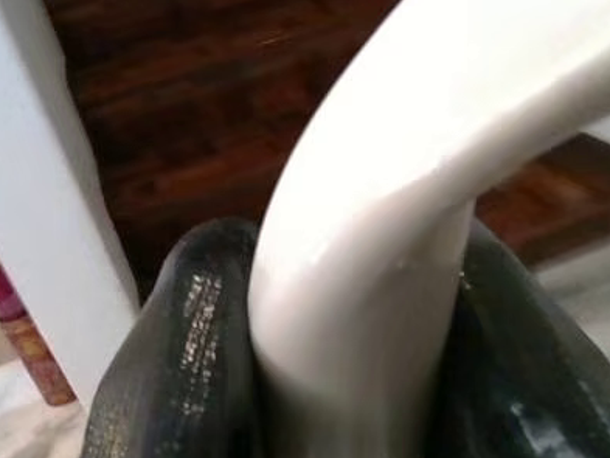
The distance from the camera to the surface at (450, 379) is 0.06 meters.
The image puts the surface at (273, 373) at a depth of 0.06 meters.
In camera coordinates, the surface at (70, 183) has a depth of 0.85 meters.
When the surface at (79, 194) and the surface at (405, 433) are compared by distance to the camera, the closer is the surface at (405, 433).
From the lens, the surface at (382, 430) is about 0.07 meters away.
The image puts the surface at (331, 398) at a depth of 0.06 meters.
